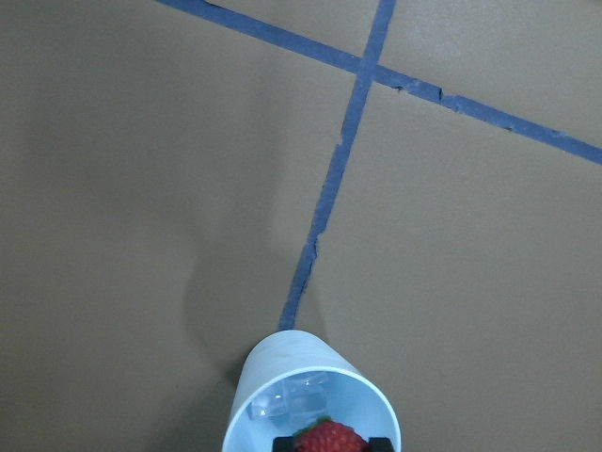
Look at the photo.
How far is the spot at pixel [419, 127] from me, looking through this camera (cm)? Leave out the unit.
26.6

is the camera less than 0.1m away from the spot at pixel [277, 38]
No

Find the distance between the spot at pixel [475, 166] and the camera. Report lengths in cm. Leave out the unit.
27.4

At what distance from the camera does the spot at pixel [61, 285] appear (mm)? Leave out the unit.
244

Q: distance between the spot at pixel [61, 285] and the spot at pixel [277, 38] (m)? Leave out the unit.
0.185

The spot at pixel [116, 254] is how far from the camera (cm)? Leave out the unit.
24.7

